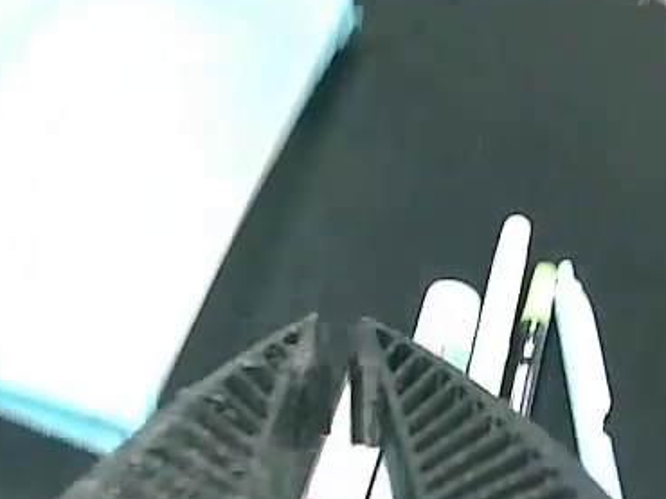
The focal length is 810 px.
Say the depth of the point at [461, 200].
32.3 cm.
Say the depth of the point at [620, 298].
31.8 cm.
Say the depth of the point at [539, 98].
36.2 cm.
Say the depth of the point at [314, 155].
31.8 cm.
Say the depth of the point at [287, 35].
33.7 cm.
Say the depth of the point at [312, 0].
34.6 cm.
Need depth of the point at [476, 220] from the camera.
31.9 cm.
